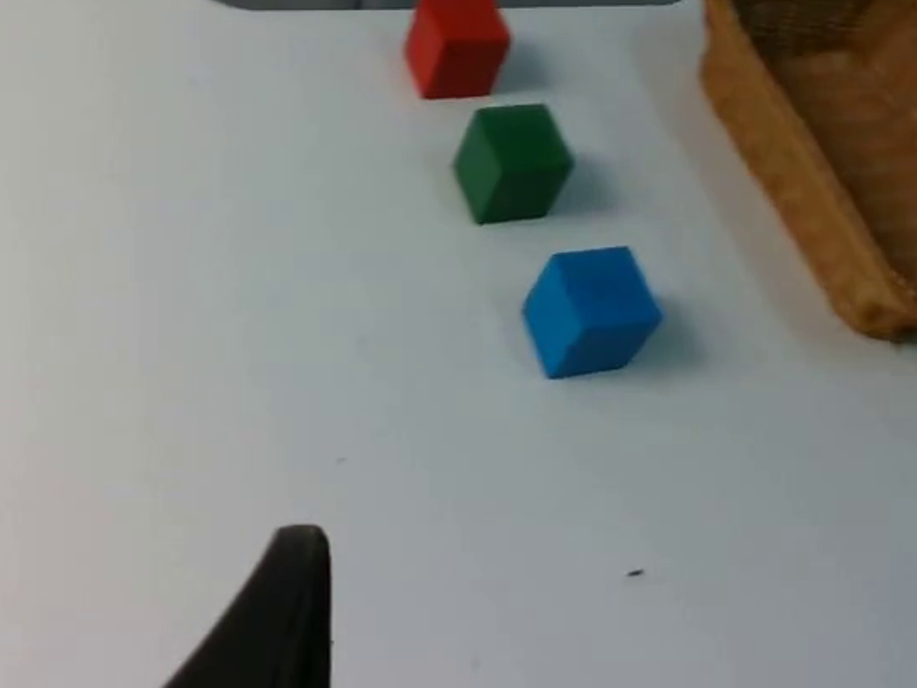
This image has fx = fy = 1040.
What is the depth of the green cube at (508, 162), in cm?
65.5
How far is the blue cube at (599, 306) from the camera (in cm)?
56.6
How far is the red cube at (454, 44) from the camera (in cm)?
71.0
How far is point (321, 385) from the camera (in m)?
0.542
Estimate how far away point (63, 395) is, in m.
0.508
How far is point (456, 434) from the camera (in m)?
0.542
